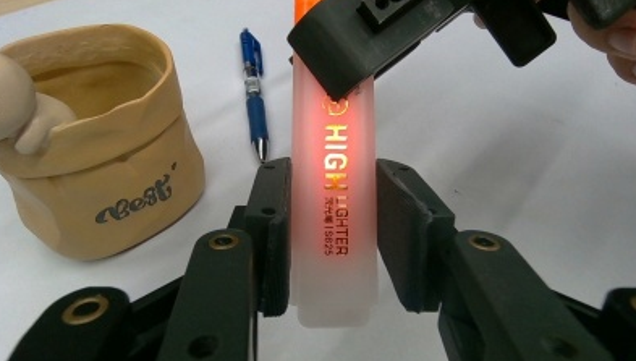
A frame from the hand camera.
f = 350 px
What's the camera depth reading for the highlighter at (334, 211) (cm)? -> 9.4 cm
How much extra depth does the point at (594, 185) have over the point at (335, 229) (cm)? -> 12.9 cm
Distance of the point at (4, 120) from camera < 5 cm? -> No
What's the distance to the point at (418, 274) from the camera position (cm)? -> 8.1 cm
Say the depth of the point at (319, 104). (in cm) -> 9.2 cm
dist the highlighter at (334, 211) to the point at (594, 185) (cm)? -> 21.3 cm
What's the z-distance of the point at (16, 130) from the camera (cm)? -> 10.2 cm
